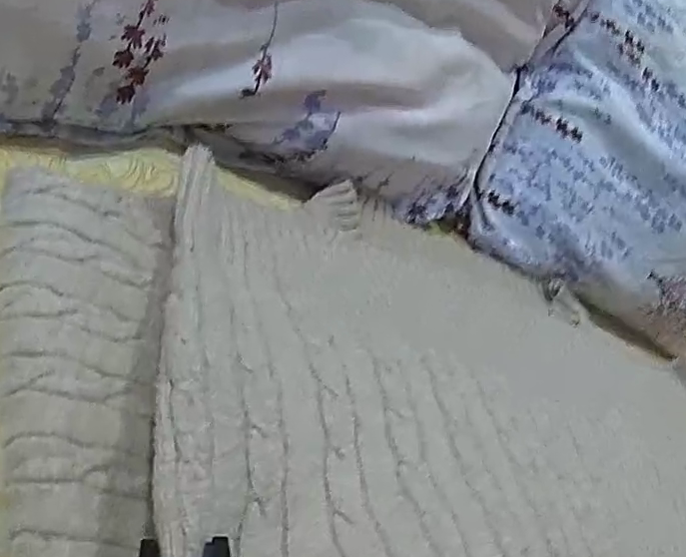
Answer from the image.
(1) quick check: point (35, 234) or point (386, 54) closer to cam? Return JSON.
Solution: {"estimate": "point (35, 234)"}
(2) Point (71, 282) nearer to the lens than point (655, 76)? Return JSON.
Solution: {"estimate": true}
(3) Which is at a greater distance from the camera, the point at (79, 377) or point (591, 541)? Return JSON.
Solution: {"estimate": "point (591, 541)"}
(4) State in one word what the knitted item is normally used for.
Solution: Clothing
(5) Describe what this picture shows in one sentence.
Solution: A cream cable-knit garment is spread out on a yellow patterned surface, beside pale fabric printed with leaves and blue fabric with small dark marks, with two dark gripper tips at the bottom edge.
(6) Quick one: depth of point (328, 523), in cm? Return JSON.
Solution: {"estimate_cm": 14.0}
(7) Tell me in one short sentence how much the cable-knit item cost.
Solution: I can't tell its price from the photo.
